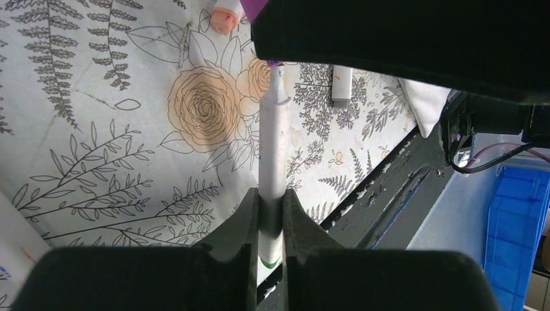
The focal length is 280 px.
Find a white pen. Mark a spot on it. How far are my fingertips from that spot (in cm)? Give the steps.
Where the fingertips would meet: pixel (271, 194), depth ~ 14.9 cm
White pen: pixel (275, 98), depth ~ 10.5 cm
Ahead = object depth - fingertip depth = 10.5 - 14.9 = -4.4 cm
Right of the fingertips ~ 0.3 cm
Down from the fingertips ~ -4.2 cm
Distance = sqrt(ahead**2 + right**2 + down**2) = sqrt((-4.4)**2 + 0.3**2 + (-4.2)**2) = 6.1 cm
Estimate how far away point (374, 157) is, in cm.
25.5
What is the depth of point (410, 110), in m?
0.295
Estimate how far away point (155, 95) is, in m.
0.119
